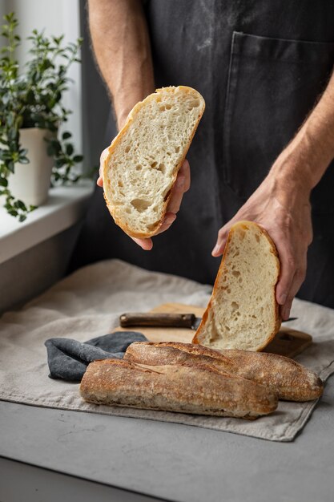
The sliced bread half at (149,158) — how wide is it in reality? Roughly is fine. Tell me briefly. About 0.1 meters across.
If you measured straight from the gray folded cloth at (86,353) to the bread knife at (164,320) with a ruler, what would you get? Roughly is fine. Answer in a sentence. It's about 0.2 meters.
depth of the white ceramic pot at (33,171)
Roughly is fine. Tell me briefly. Somewhere near 1.9 meters.
